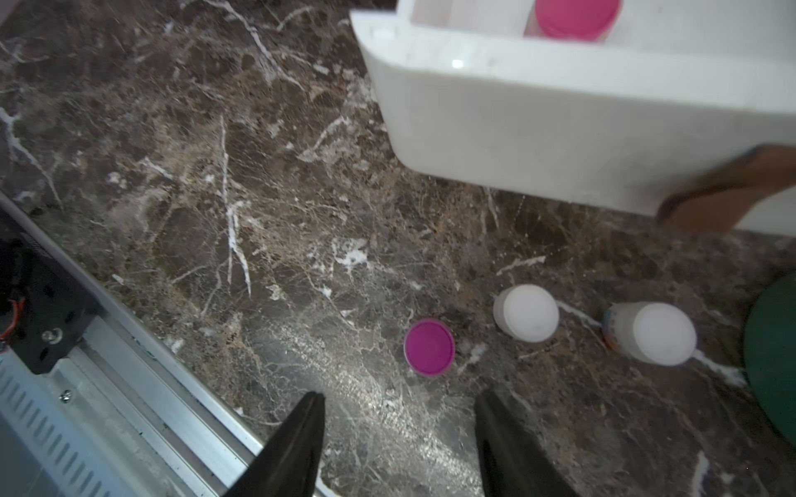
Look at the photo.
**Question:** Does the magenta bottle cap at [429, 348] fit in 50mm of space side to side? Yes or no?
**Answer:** Yes.

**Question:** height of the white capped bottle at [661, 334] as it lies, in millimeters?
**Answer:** 34mm.

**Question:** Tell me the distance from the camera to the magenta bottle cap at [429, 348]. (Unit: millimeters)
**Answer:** 178mm.

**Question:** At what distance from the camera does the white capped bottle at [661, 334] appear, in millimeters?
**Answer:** 161mm.

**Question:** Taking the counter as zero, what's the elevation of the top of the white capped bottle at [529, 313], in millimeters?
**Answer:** 34mm.

